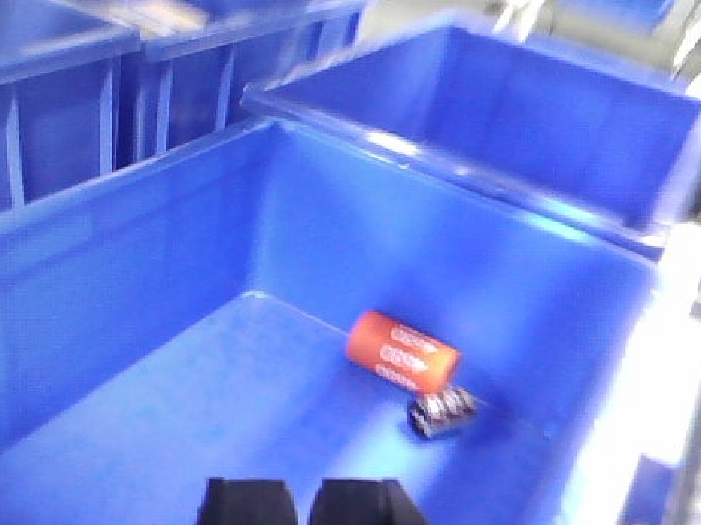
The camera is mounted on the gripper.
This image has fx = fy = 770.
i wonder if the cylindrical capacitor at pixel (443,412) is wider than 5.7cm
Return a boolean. false
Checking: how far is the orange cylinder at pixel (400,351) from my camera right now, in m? about 0.576m
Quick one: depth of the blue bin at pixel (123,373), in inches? about 21.4in
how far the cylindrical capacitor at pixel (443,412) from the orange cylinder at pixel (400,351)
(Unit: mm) about 58mm
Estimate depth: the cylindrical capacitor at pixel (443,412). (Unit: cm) about 54.8cm
